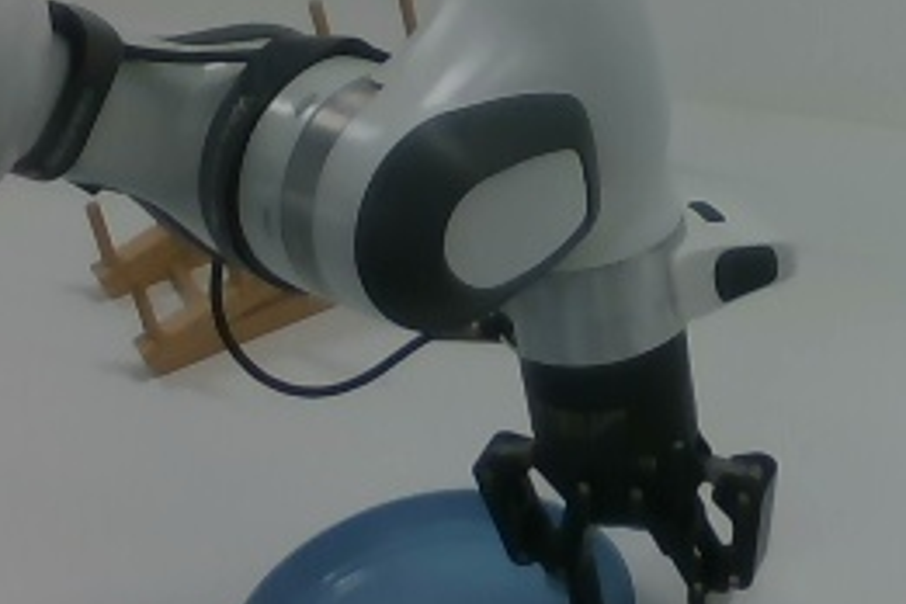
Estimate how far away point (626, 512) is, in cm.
94.8
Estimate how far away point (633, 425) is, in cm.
89.8
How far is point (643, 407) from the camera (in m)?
0.897
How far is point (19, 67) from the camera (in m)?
0.625
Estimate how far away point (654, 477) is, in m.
0.932
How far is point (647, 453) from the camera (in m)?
0.907
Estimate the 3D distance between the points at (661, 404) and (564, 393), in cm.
4.3
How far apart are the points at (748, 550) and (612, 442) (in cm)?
8.6
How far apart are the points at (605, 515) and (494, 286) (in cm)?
20.3
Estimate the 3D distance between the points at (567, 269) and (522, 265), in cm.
6.2
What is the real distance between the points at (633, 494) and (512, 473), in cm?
6.8
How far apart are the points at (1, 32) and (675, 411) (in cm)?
38.2
